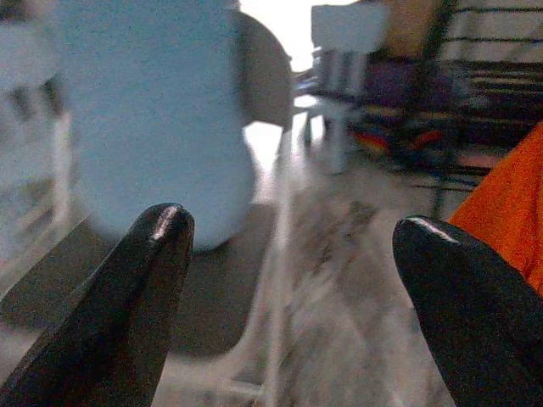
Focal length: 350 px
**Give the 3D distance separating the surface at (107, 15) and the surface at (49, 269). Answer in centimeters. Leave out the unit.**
38.4

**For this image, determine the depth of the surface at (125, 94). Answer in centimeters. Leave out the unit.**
49.6

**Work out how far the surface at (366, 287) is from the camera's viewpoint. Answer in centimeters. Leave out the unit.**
95.3

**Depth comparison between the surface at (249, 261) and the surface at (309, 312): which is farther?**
surface at (309, 312)

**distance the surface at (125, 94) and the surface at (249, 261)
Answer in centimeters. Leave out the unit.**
30.8

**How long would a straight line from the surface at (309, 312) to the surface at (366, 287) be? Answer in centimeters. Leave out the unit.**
18.3

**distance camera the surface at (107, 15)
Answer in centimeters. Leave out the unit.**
48.5

